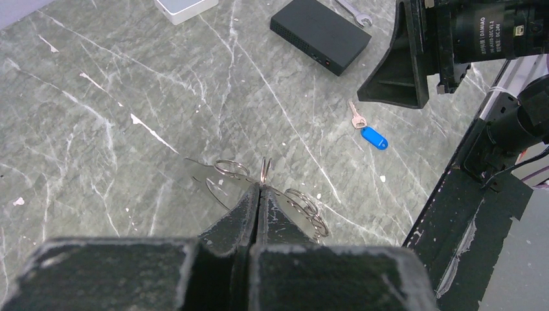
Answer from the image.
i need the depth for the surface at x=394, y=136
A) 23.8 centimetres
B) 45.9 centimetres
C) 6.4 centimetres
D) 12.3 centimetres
B
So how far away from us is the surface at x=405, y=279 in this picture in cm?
3.1 centimetres
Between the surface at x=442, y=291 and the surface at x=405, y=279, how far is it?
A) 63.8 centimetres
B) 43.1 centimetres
B
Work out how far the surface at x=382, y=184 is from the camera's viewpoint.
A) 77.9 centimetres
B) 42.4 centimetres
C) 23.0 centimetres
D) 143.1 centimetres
B
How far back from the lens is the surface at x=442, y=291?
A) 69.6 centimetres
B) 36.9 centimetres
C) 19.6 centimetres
B
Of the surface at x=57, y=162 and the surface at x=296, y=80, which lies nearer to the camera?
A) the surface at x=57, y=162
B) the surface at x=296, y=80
A
